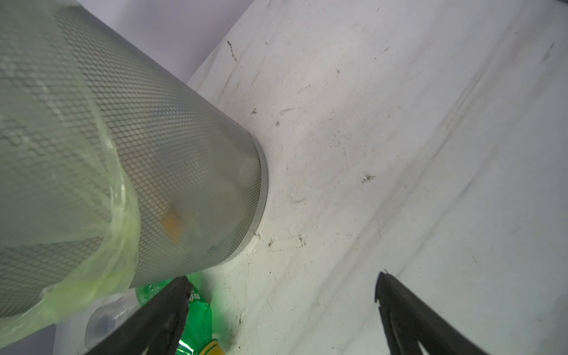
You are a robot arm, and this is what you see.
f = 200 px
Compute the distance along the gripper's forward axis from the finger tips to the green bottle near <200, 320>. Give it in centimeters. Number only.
8.1

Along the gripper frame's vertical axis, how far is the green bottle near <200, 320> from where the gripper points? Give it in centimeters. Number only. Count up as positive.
-17.4

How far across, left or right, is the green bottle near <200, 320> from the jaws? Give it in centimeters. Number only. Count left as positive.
10.1

